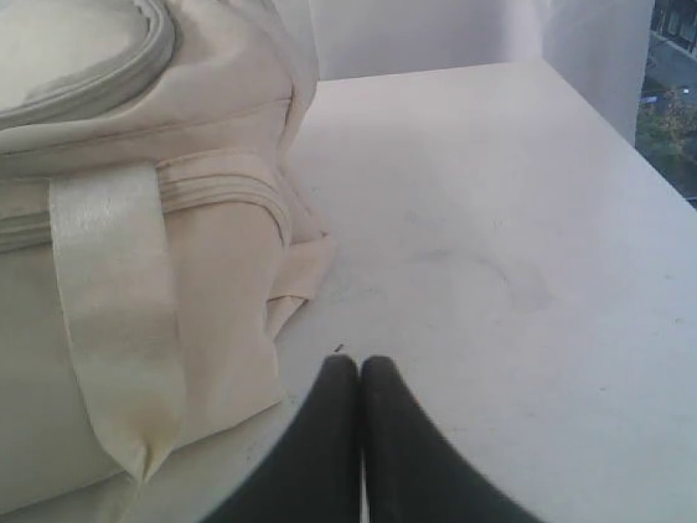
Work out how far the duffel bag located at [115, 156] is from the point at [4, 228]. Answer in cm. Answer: About 5.1 centimetres
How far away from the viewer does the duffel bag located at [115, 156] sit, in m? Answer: About 0.245 metres
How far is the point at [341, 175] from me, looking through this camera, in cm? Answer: About 52.0 centimetres
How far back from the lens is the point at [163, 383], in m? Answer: About 0.239 metres
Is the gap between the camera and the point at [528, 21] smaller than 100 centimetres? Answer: Yes
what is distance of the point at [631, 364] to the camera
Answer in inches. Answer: About 12.9 inches
